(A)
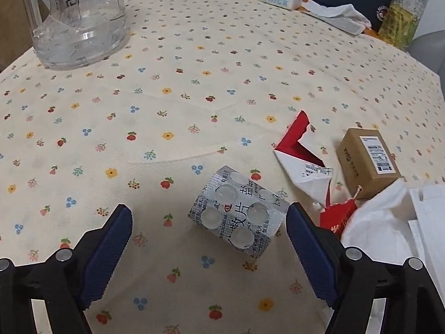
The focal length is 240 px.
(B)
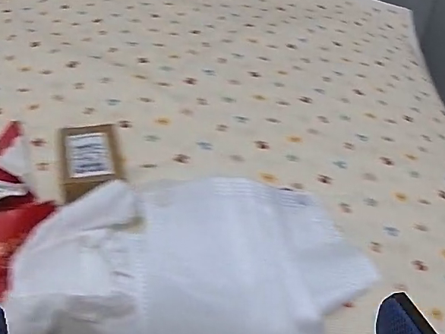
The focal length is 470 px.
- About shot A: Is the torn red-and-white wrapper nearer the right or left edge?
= right
